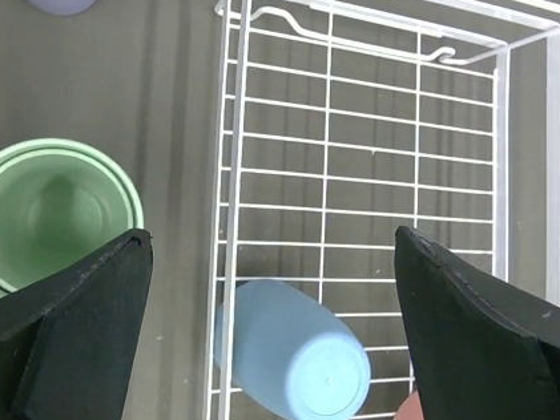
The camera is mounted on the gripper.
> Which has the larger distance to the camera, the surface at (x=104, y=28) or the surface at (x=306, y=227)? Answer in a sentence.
Between the surface at (x=104, y=28) and the surface at (x=306, y=227), the more distant from the lens is the surface at (x=306, y=227).
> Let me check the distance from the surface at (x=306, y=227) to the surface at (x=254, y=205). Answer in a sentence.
The surface at (x=306, y=227) and the surface at (x=254, y=205) are 5.1cm apart.
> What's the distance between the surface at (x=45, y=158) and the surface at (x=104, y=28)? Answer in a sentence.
The segment joining the surface at (x=45, y=158) and the surface at (x=104, y=28) has a length of 16.1cm.
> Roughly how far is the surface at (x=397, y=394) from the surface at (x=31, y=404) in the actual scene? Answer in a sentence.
The distance separating the surface at (x=397, y=394) and the surface at (x=31, y=404) is roughly 43.8cm.
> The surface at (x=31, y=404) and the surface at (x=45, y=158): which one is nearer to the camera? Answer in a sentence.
Depth-wise, of the surface at (x=31, y=404) and the surface at (x=45, y=158), the nearer is the surface at (x=31, y=404).
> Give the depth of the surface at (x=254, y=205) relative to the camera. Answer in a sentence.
The range from the camera to the surface at (x=254, y=205) is 42.3cm.
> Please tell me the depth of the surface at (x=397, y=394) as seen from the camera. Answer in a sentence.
Relative to the camera, the surface at (x=397, y=394) sits at a depth of 47.3cm.
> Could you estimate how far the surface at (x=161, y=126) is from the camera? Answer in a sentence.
The distance between the camera and the surface at (x=161, y=126) comes out to 39.7cm.
